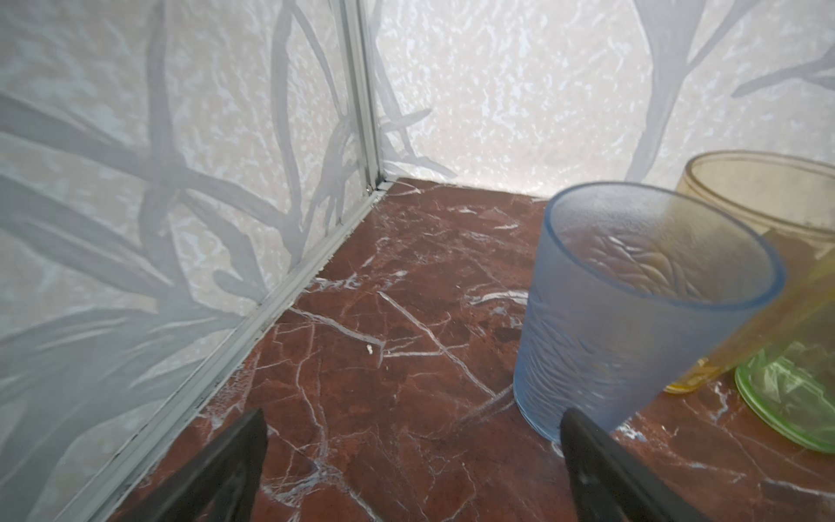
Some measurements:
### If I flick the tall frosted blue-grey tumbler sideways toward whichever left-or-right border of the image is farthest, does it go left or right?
left

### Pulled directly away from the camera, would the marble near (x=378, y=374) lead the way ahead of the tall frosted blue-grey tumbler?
yes

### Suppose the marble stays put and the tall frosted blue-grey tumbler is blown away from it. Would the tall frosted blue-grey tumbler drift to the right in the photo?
yes

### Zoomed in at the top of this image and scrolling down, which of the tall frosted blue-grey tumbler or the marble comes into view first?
the tall frosted blue-grey tumbler

